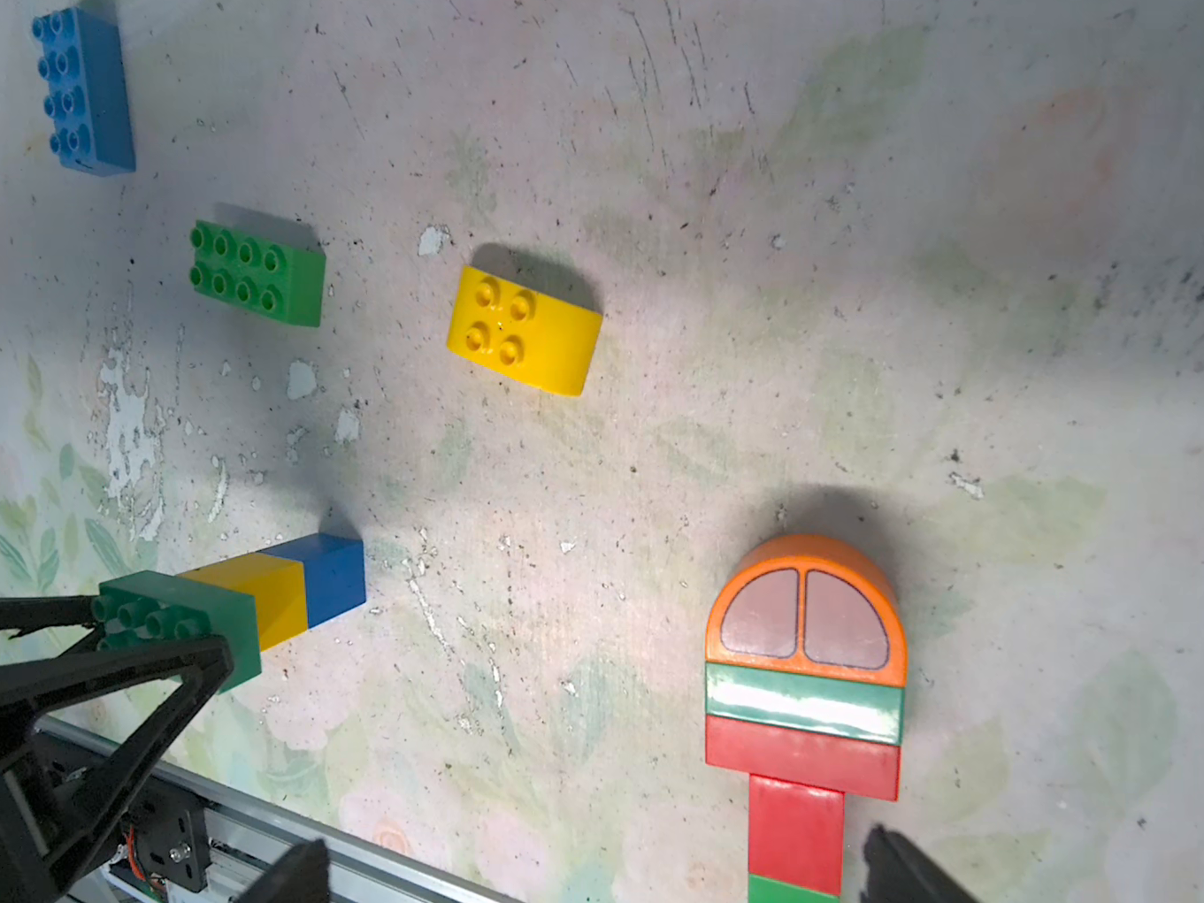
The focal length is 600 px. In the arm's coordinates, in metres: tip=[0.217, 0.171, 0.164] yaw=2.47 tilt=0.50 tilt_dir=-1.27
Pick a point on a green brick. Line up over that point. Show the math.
Green brick: pixel (257, 275)
Where the gripper would land: (729, 618)
Gap right in the picture ≈ -0.225 m
Gap up in the picture ≈ 0.119 m
Picture right, in the arm's axes = (cos(yaw), sin(yaw)) = (cos(2.47), sin(2.47)) = (-0.783, 0.622)
Picture up, in the arm's axes = (-sin(yaw), cos(yaw)) = (-0.622, -0.783)
Move = gap right × picture right + gap up × picture up = -0.225 × (-0.783, 0.622) + 0.119 × (-0.622, -0.783) = (0.102, -0.233) m
Goal = tip + move = (0.217, 0.171) + (0.102, -0.233) = (0.319, -0.062) m
Distance to move = √(0.102² + (-0.233)²) = 0.254 m
Lined up already (within 0.02 m)? 0.254 ≥ 0.02, so no
